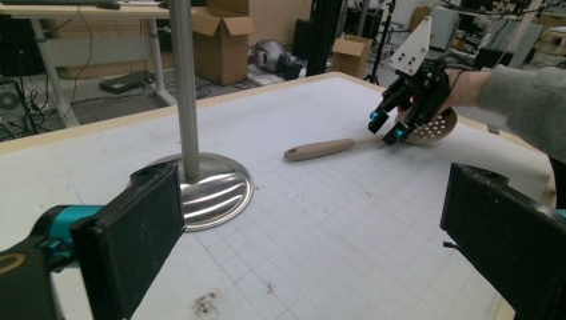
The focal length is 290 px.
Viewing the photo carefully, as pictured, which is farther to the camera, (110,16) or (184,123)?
(110,16)

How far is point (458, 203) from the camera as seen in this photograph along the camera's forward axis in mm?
83

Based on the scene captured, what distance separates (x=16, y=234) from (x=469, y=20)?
448.8cm

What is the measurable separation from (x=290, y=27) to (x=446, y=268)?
3.406m

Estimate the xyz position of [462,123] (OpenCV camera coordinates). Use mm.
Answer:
(395, -81, 634)

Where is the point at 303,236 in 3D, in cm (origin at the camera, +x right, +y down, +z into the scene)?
(2.2, 8.2, 31.1)

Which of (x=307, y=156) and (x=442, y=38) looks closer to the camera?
(x=307, y=156)

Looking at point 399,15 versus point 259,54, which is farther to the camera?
point 399,15

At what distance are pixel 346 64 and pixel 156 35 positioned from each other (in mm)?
1646

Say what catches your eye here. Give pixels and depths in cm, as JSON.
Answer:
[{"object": "spoon", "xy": [327, 147], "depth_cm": 44.4}]

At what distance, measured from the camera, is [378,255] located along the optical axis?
30.0cm

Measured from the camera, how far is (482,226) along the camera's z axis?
0.242ft

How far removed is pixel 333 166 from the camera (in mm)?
432

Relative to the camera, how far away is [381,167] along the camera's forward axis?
0.442 m

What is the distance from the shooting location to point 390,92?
49.1 centimetres

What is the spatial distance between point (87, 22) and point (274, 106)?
182.2cm

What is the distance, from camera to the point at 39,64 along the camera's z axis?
6.636ft

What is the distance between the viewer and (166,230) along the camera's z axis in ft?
0.256
